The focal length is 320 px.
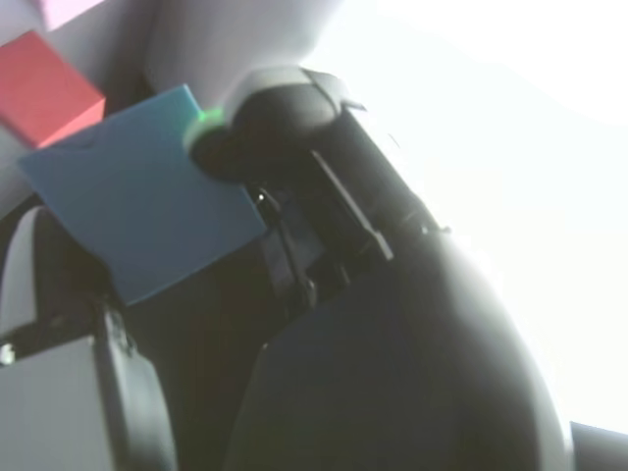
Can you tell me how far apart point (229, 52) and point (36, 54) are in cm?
17.3

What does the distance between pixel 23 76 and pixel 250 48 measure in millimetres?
194

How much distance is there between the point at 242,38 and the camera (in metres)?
0.331

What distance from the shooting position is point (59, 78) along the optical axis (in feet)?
0.812

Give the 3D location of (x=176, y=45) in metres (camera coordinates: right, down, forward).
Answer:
(-0.197, -0.253, 0.394)

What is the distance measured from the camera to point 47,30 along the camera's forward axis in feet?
0.822

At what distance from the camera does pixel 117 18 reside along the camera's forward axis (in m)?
0.319

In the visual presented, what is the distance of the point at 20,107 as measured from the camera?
0.762ft

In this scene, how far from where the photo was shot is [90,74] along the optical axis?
1.218 ft

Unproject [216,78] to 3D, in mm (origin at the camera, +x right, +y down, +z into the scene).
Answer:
(-146, -211, 393)

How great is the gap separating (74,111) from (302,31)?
20.5cm

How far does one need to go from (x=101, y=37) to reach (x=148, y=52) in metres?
0.131

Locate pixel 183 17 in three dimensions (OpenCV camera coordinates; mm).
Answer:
(-171, -261, 357)

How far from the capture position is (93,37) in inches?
12.32

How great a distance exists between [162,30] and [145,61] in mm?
93

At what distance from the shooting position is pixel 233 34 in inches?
13.11

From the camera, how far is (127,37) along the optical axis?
0.370 metres

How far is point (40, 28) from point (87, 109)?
67 millimetres
